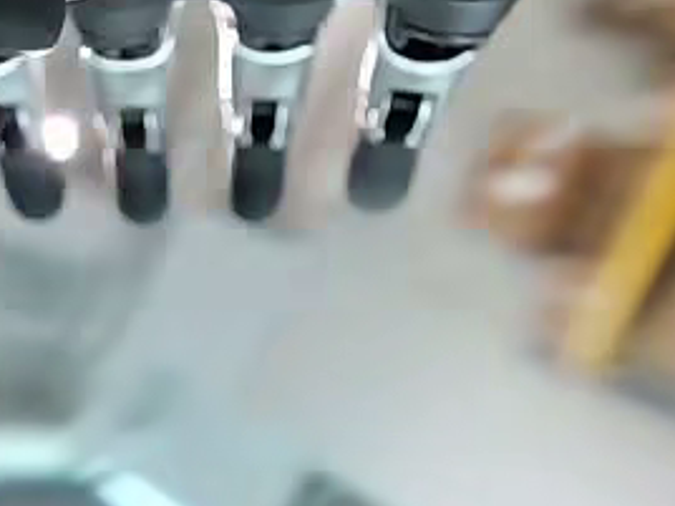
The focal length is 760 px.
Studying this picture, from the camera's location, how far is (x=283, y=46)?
0.150 meters

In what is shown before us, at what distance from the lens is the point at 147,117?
172 mm

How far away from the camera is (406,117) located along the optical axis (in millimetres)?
172

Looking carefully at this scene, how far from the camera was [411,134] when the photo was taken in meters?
0.180

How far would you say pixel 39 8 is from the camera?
0.062m

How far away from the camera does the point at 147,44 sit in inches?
5.81

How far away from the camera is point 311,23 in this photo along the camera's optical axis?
0.455 ft

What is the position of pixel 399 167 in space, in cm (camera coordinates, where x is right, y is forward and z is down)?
(1.4, 19.6, -2.1)

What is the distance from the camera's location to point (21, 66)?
14.5cm

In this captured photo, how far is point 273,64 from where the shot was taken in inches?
6.18
